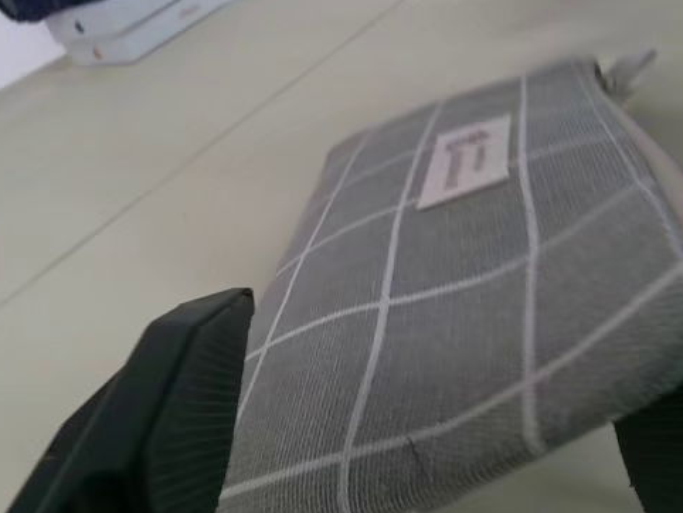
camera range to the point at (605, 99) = 6.5 in
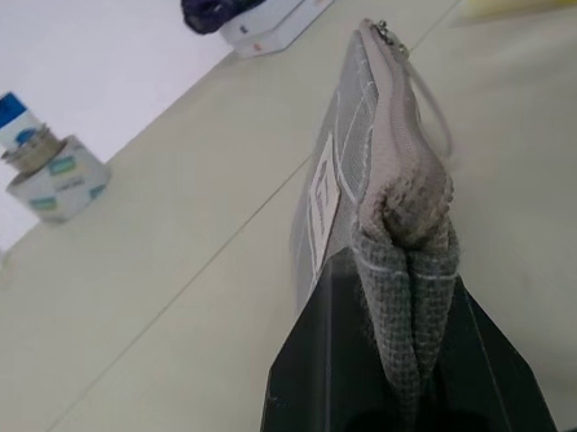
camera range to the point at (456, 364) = 2.4 in
